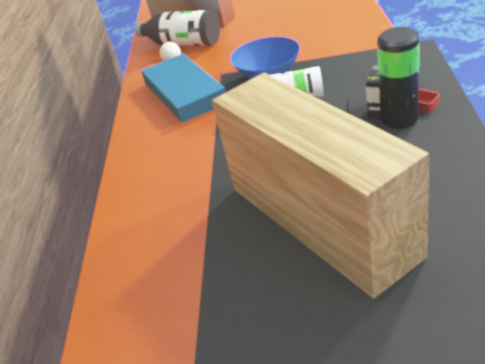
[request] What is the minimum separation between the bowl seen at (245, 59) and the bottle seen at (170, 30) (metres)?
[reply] 0.13 metres
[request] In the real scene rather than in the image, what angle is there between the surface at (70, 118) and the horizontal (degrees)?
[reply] 90 deg
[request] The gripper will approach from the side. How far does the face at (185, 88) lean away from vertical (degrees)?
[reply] 90 deg
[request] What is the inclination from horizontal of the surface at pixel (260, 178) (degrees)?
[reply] 90 deg
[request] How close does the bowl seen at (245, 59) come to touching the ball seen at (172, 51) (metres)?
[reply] 0.15 metres
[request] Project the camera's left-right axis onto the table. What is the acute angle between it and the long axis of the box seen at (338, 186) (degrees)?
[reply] 55 deg
